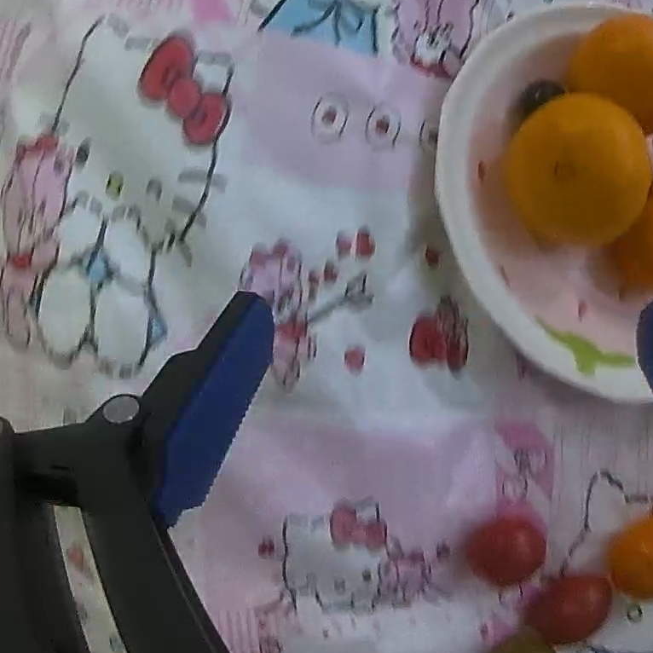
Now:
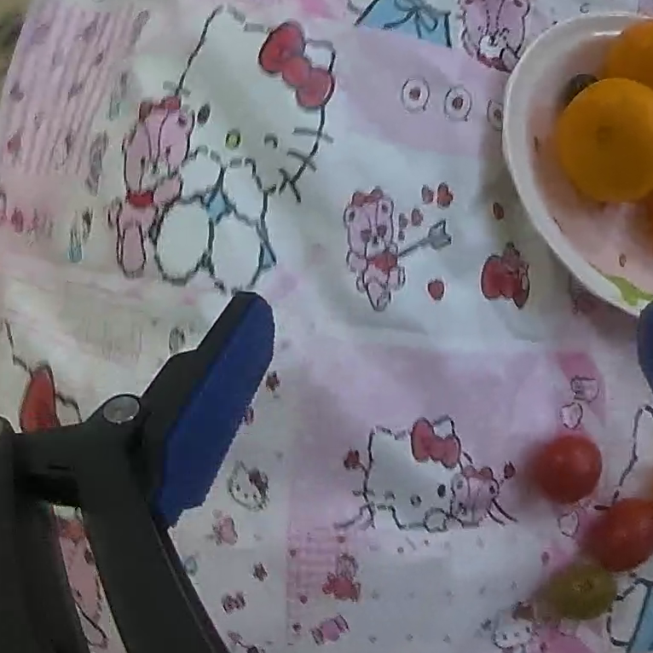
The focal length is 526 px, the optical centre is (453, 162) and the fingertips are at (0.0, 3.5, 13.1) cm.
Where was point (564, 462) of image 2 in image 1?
[504, 544]
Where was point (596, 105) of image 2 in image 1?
[555, 131]
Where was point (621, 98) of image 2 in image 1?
[587, 127]
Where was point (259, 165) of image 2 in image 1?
[145, 217]
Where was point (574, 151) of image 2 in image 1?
[527, 185]
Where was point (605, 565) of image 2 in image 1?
[549, 639]
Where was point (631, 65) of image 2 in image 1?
[602, 70]
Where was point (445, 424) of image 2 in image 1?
[368, 508]
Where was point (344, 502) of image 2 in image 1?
[263, 588]
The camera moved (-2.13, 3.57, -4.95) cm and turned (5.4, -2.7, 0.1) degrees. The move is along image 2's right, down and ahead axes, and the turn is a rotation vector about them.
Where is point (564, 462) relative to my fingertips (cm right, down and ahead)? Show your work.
In image 1: (504, 544)
Lens distortion: too large to triangulate
Depth ≈ 19.7 cm
Right of the camera ≈ 4.8 cm
Down from the camera ≈ 13.0 cm
Offset = (right, down, depth) - fingertips = (4.8, 13.0, 19.7) - (0.0, 3.5, 13.1) = (4.8, 9.5, 6.6) cm
If I closed now, would that point be between the fingertips? no
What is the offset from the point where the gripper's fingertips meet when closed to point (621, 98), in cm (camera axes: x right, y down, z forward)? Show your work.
In image 1: (587, 127)
Lens distortion: small
Corrected for the turn = (587, 127) rotated by (-5.4, 2.7, -0.1) degrees = (613, 176)
Parallax in y = 176 - 98 = 78 px
Pixels from centre = 176 - 162 = 14 px
Depth = (focal length * move down - pixels from centre * move ahead) / parallax = (526 * 3.57 - 14 * (-4.95)) / 78 = (1877.82 - (-69.3)) / 78 = 1947.12 / 78 = 25.0 cm
Right of the camera ≈ 8.4 cm
Down from the camera ≈ -3.1 cm
Offset = (right, down, depth) - fingertips = (8.4, -3.1, 25.0) - (0.0, 3.5, 13.1) = (8.4, -6.6, 11.9) cm
If I closed now, would that point be between the fingertips? no
